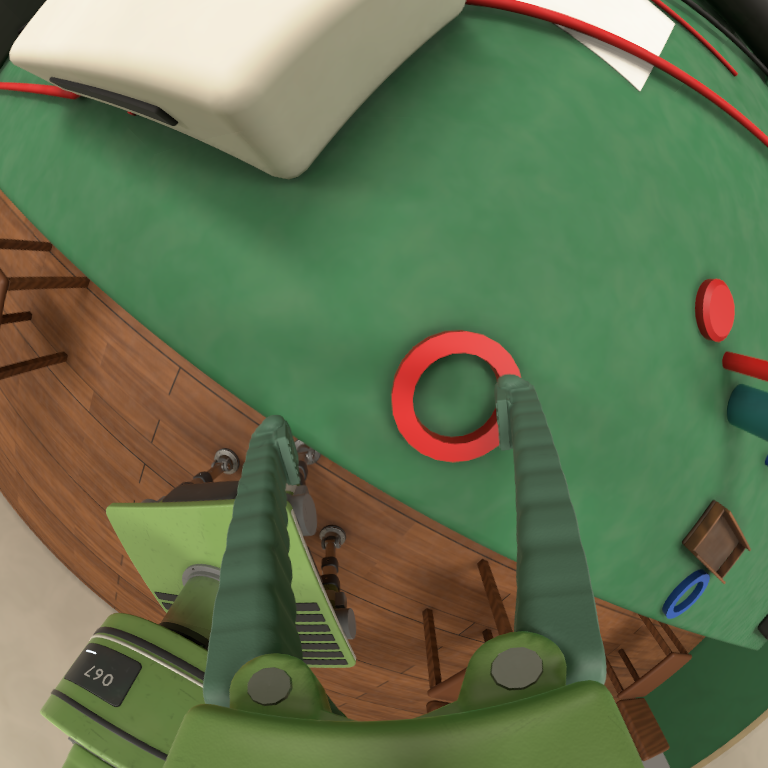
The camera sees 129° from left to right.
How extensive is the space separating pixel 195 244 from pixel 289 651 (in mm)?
296

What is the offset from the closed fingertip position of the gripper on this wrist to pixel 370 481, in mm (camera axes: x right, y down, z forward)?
(-19, 61, 65)

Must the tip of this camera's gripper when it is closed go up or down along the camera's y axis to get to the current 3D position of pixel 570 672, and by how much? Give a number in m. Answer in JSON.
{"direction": "down", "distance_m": 0.027}

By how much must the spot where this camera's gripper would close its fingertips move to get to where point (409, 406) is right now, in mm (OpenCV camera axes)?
(13, -9, 28)

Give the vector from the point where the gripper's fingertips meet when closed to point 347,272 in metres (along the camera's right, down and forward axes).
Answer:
(-0.035, -0.113, 0.021)

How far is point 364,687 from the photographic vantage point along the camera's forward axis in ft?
4.794

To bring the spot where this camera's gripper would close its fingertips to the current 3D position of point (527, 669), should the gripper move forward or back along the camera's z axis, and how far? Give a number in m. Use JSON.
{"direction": "back", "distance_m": 0.192}

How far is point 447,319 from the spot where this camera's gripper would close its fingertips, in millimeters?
93

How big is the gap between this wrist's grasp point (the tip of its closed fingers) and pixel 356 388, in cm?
5.5

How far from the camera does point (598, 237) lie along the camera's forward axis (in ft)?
0.789

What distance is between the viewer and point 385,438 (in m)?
0.283

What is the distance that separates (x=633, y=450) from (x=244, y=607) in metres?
0.369

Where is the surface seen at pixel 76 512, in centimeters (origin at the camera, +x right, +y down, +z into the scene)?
(-168.2, 70.3, 122.1)

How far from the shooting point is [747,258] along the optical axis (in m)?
0.231

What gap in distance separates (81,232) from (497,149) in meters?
0.424

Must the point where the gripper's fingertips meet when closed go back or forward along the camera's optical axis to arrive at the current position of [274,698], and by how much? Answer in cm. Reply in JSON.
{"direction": "back", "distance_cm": 19.2}

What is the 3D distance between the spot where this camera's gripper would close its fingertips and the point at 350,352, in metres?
0.070

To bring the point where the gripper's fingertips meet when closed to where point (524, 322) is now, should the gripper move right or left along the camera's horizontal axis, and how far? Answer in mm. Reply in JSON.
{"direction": "right", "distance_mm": 108}

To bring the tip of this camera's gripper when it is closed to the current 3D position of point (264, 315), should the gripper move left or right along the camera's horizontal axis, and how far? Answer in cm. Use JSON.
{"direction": "left", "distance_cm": 10.4}

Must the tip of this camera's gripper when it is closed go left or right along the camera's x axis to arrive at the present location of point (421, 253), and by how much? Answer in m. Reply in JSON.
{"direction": "right", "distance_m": 0.022}
